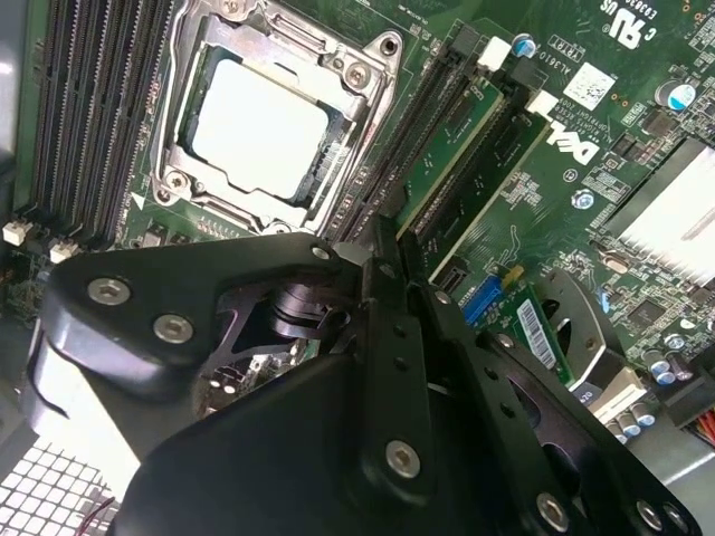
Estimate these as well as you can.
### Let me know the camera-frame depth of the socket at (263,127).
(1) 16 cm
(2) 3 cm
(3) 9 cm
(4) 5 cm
1

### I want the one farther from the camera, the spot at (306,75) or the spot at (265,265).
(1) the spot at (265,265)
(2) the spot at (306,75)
2

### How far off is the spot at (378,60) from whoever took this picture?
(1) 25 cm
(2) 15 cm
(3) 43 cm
2

